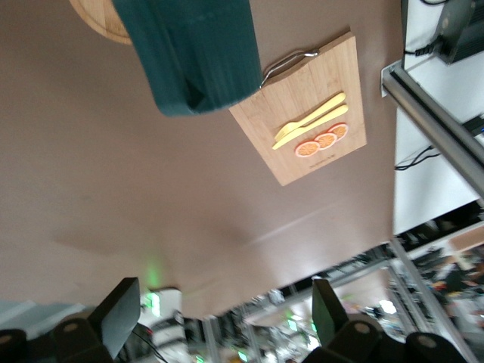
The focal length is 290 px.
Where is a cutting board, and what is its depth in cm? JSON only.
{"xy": [288, 97], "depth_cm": 54.0}
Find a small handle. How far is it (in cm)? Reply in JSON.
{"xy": [298, 54], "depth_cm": 48.3}
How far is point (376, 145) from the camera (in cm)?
78.4
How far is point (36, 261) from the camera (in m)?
0.746
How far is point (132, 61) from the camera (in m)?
0.416
